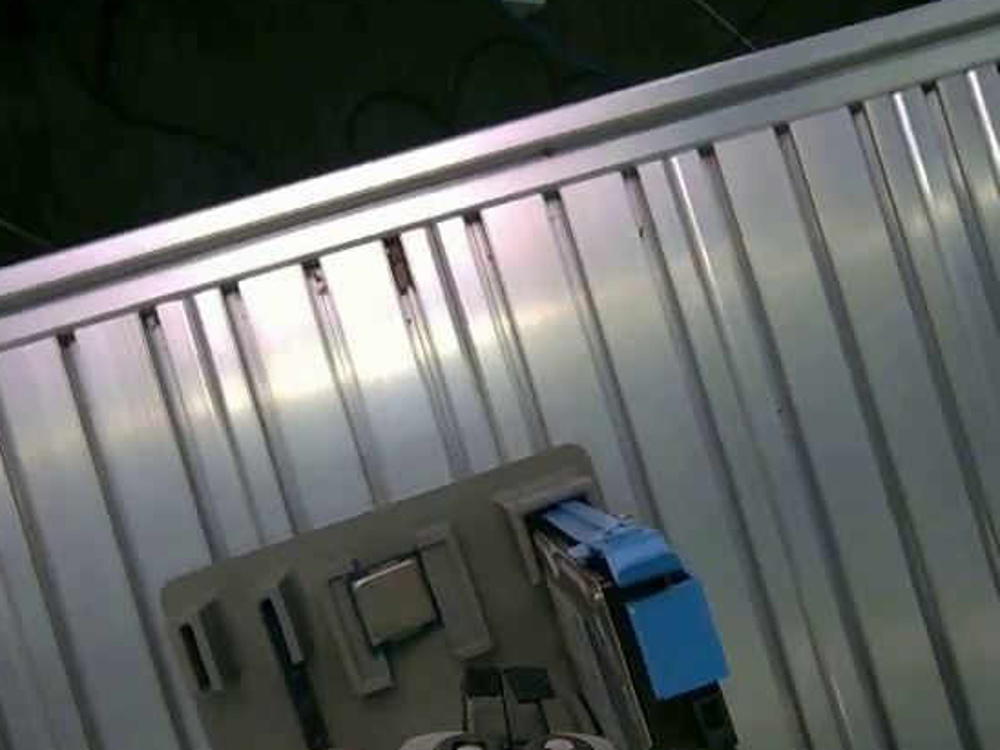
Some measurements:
Question: Please work out how wide the square metal processor chip is. [centimetres] Return JSON.
Answer: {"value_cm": 3.3}

Question: Find the depth of the square metal processor chip. [centimetres] Return JSON.
Answer: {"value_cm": 32.4}

